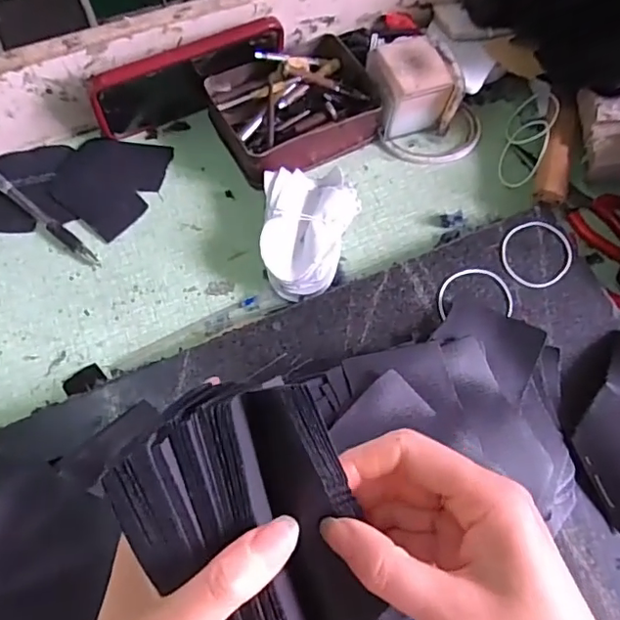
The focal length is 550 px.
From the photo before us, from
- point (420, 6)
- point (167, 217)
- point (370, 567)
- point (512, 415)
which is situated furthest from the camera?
point (420, 6)

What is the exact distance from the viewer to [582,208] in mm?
477

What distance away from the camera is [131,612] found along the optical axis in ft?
0.68

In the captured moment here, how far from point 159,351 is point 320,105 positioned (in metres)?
0.25

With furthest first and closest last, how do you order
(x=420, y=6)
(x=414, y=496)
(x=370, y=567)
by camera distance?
(x=420, y=6), (x=414, y=496), (x=370, y=567)

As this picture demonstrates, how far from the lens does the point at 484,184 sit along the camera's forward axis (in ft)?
1.59

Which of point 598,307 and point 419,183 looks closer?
point 598,307

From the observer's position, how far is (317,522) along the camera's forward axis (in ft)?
0.75

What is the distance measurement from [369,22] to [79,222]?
316 millimetres

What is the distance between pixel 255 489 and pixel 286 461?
17mm

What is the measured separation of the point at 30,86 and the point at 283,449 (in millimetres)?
363

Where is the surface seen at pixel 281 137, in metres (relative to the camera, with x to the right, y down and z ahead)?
(-0.024, -0.143, 0.456)

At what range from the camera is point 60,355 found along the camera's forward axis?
40.7 centimetres

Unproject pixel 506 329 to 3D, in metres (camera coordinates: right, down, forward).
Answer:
(0.139, 0.014, 0.392)

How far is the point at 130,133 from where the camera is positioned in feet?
1.59

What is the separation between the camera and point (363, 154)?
490 millimetres

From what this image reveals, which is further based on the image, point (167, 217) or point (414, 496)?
point (167, 217)

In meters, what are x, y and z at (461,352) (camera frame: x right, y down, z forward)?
(0.103, 0.029, 0.377)

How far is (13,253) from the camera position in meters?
0.44

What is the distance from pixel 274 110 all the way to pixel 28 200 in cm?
21.3

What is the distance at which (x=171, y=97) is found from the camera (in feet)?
1.62

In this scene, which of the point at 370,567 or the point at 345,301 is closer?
the point at 370,567

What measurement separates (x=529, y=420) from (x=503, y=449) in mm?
33
